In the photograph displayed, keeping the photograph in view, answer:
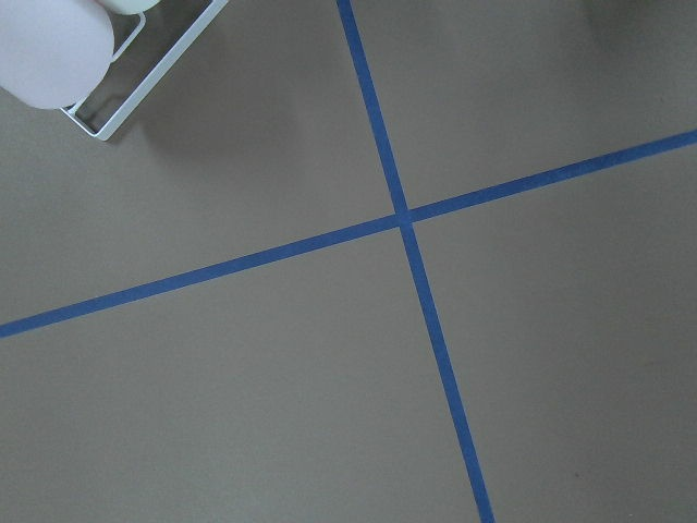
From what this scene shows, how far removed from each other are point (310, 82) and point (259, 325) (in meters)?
0.186

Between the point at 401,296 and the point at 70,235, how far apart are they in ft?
0.847

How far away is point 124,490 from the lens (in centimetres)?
39.0

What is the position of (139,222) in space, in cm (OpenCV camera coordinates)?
(-16.0, -3.2, 38.7)

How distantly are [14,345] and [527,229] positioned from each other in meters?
0.402

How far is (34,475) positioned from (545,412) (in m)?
0.395

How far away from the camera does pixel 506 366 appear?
37.4 centimetres

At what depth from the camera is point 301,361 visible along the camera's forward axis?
0.382m

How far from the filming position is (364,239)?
0.378 meters

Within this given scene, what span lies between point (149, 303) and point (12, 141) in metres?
0.166

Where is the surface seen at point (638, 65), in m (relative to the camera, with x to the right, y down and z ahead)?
(0.211, -0.144, 0.367)

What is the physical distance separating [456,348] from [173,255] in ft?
0.737

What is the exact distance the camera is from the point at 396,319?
0.378 metres

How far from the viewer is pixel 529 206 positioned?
37.2cm

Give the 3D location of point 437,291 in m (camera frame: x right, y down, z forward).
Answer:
(0.066, 0.020, 0.376)

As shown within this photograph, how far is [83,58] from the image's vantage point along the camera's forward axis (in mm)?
288

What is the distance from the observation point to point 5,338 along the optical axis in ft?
1.290

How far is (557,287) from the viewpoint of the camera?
0.372m
